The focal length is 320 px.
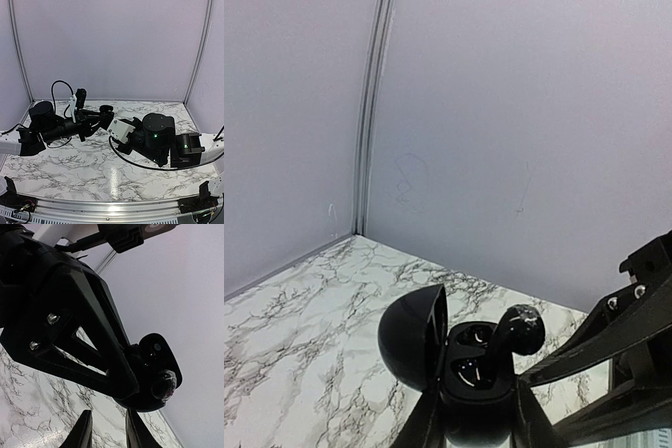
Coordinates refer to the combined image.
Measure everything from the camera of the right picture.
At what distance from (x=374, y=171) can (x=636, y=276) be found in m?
0.804

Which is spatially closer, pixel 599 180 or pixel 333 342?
pixel 333 342

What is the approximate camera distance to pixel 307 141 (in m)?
0.668

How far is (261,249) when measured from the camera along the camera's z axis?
622 millimetres

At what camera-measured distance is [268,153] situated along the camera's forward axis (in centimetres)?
57.9

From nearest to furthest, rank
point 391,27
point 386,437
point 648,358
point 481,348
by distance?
point 481,348 → point 648,358 → point 386,437 → point 391,27

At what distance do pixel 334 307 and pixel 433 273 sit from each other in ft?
0.837

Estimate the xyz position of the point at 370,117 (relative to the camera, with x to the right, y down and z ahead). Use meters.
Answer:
(-0.215, -0.289, 0.808)

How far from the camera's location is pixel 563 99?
1.968 feet

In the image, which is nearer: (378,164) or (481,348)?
(481,348)

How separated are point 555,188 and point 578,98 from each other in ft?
0.668

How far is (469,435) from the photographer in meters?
0.076

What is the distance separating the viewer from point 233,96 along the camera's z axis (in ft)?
1.516

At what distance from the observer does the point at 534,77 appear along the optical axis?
2.009 feet

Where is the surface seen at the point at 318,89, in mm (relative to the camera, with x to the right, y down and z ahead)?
(-303, -309, 644)

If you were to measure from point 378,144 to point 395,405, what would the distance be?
0.660m

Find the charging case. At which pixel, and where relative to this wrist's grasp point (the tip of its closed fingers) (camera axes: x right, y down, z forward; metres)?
(467, 388), offset (-0.004, -0.010, -0.013)

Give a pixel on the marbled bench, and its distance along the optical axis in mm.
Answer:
[263,355], 422 mm

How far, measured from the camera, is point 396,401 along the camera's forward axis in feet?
1.295
